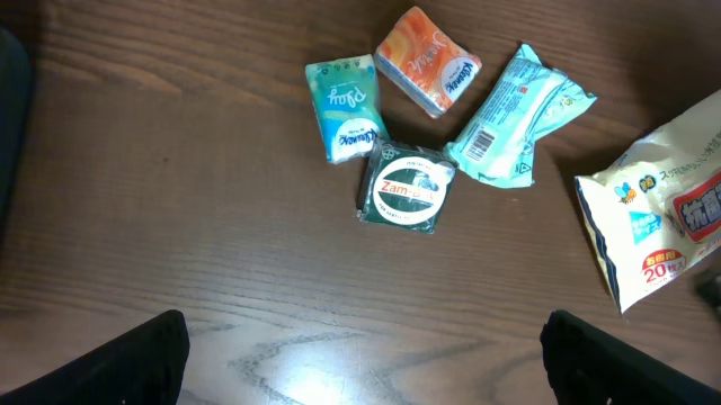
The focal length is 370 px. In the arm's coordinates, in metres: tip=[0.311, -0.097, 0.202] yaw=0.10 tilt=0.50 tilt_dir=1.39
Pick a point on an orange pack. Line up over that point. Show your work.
Orange pack: at (432, 68)
Going straight down, the gripper lands at: (323, 248)
Gap right in the image: about 0.080 m
Gap up in the image: about 0.144 m
Image right, in the arm's axes = (cos(yaw), sin(yaw)) = (cos(0.10), sin(0.10)) = (0.995, 0.100)
Image up, in the arm's axes = (-sin(yaw), cos(yaw)) = (-0.100, 0.995)
Move = gap right * image right + gap up * image up = 0.080 * (0.995, 0.100) + 0.144 * (-0.100, 0.995) = (0.065, 0.151) m
New position = tip + move = (0.311, -0.097) + (0.065, 0.151) = (0.376, 0.054) m
Length of the move = sqrt(0.065^2 + 0.151^2) = 0.164 m
Lined up before the move (within 0.02 m)? 0.164 >= 0.02, so no
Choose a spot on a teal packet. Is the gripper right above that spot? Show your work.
Teal packet: at (536, 100)
Going straight down, the gripper lands at: (323, 248)
Gap right in the image: about 0.165 m
Gap up in the image: about 0.121 m
Image right, in the arm's axes = (cos(yaw), sin(yaw)) = (cos(0.10), sin(0.10)) = (0.995, 0.100)
Image up, in the arm's axes = (-sin(yaw), cos(yaw)) = (-0.100, 0.995)
Move = gap right * image right + gap up * image up = 0.165 * (0.995, 0.100) + 0.121 * (-0.100, 0.995) = (0.152, 0.137) m
New position = tip + move = (0.311, -0.097) + (0.152, 0.137) = (0.463, 0.040) m
Length of the move = sqrt(0.152^2 + 0.137^2) = 0.205 m
Lined up (within 0.02 m)? 0.205 >= 0.02, so no
